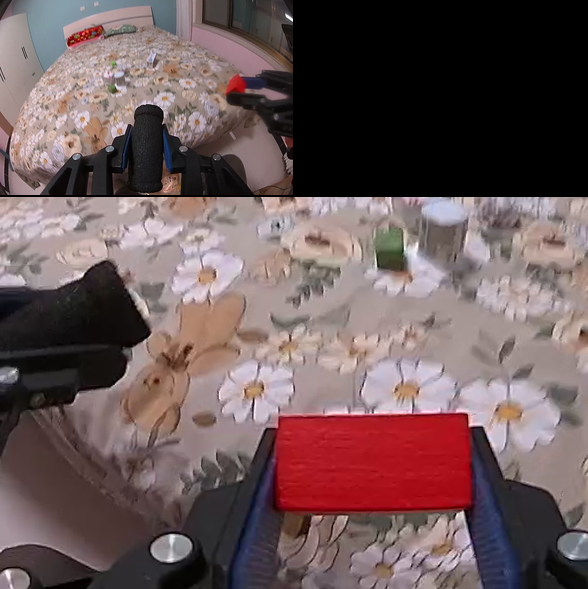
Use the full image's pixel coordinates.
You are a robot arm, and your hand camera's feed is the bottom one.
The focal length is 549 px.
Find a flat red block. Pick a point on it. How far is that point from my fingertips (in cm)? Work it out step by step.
Where the fingertips would meet: at (376, 465), depth: about 12.9 cm
Flat red block: at (372, 462), depth: about 10.6 cm
Forward = object depth - fingertip depth = 10.6 - 12.9 = -2.3 cm
Right of the fingertips: about -0.1 cm
Down from the fingertips: about -0.7 cm
Distance = sqrt(forward^2 + right^2 + down^2) = sqrt((-2.3)^2 + (-0.1)^2 + (-0.7)^2) = 2.4 cm
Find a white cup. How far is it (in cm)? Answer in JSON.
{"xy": [443, 238], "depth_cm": 56.0}
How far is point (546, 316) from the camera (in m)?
0.51
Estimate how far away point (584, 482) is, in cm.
36.1
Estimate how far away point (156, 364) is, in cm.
47.2
